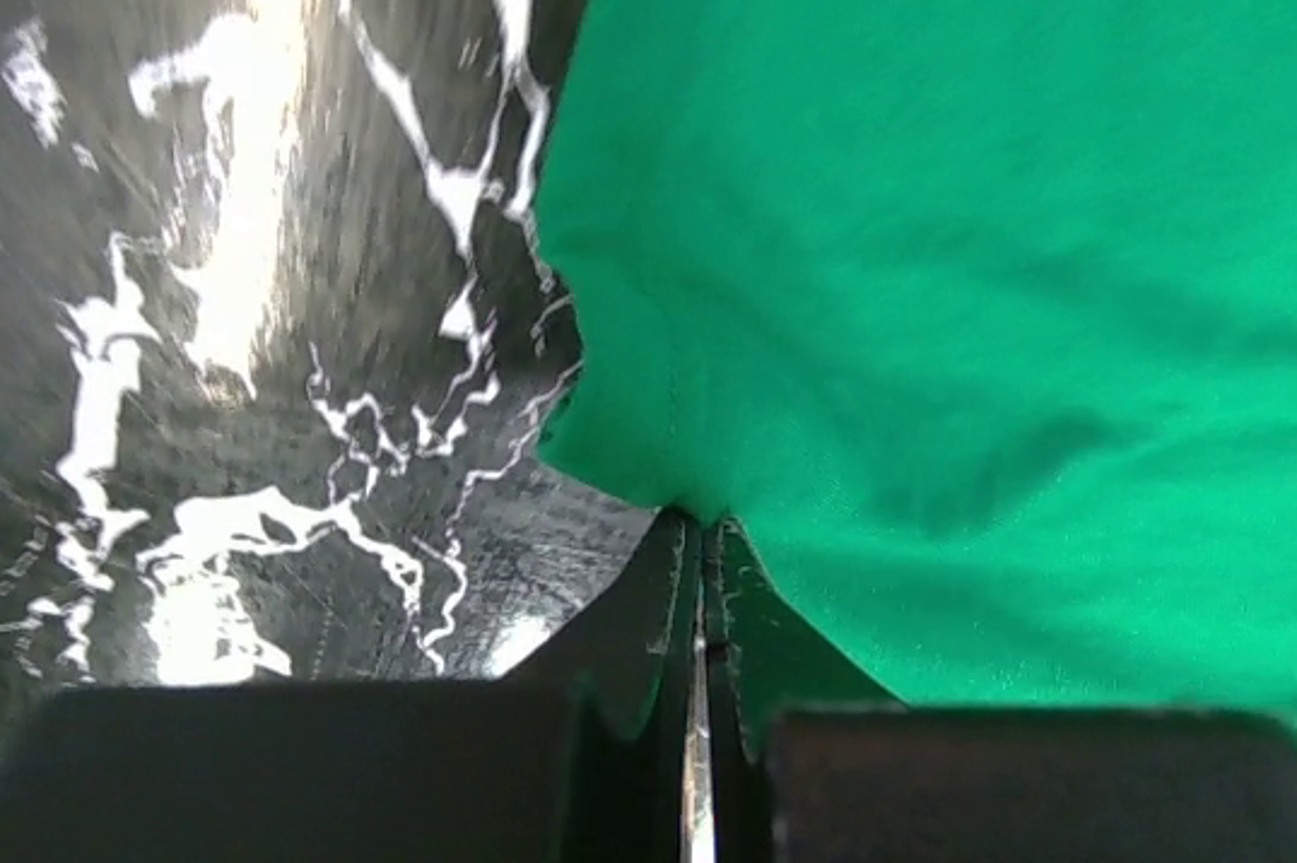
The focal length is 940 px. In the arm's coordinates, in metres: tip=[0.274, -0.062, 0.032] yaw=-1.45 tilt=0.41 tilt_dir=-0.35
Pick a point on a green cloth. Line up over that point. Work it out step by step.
Green cloth: pixel (1011, 206)
Going straight down, the gripper lands at: (682, 467)
Offset right in the picture ≈ 0.057 m
Offset up in the picture ≈ 0.044 m
Picture right, in the arm's axes = (cos(yaw), sin(yaw)) = (cos(-1.45), sin(-1.45)) = (0.121, -0.993)
Picture up, in the arm's axes = (-sin(yaw), cos(yaw)) = (0.993, 0.121)
Move = offset right · picture right + offset up · picture up = 0.057 · (0.121, -0.993) + 0.044 · (0.993, 0.121) = (0.051, -0.051) m
New position = tip + move = (0.274, -0.062) + (0.051, -0.051) = (0.325, -0.113) m
Length of the move = √(0.051² + (-0.051)²) = 0.072 m
Lined up to begin with (within 0.02 m)? 0.072 ≥ 0.02, so no
